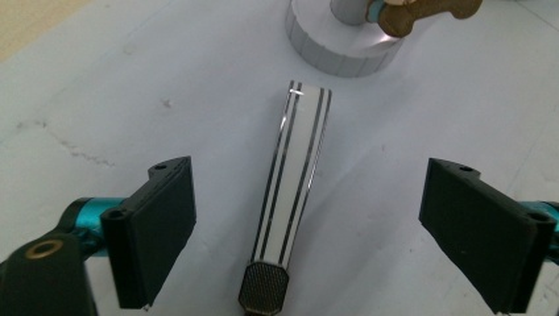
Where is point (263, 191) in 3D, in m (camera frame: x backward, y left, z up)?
(-0.119, 0.006, -0.014)

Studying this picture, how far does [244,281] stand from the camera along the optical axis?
101 millimetres

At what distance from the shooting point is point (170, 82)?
0.422 feet

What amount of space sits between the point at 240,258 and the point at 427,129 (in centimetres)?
10.3

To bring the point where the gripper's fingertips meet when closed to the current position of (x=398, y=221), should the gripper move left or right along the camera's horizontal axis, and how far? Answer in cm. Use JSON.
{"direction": "right", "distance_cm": 4.0}

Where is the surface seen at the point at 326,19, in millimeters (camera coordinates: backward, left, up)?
(-129, -22, 63)

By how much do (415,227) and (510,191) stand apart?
5.1 cm

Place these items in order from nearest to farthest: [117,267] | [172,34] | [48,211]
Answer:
1. [117,267]
2. [48,211]
3. [172,34]

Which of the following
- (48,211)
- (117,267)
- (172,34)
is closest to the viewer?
(117,267)

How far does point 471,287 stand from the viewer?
116 millimetres

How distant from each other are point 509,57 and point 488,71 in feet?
0.055

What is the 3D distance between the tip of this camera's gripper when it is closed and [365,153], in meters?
0.033

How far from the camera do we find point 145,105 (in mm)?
125

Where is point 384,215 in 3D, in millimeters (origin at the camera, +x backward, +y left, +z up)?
(-121, -45, -25)

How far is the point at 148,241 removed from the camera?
64mm

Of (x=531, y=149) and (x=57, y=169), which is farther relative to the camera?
(x=531, y=149)

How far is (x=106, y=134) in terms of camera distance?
0.120 metres

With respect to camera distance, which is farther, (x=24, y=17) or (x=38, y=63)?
(x=24, y=17)

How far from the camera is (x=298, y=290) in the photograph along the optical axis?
0.110m

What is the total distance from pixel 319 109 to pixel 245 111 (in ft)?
0.112

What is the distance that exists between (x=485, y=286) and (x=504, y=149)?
95 mm

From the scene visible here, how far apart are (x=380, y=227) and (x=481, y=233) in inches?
2.07

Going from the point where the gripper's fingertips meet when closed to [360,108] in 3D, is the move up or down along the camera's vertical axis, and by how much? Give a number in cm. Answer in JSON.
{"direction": "up", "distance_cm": 2.9}

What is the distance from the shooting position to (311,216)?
0.118 metres

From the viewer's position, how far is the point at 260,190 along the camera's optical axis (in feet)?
0.391

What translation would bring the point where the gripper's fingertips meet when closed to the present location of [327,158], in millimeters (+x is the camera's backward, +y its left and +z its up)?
(-13, -11, 6)

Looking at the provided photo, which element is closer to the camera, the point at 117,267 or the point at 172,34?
the point at 117,267
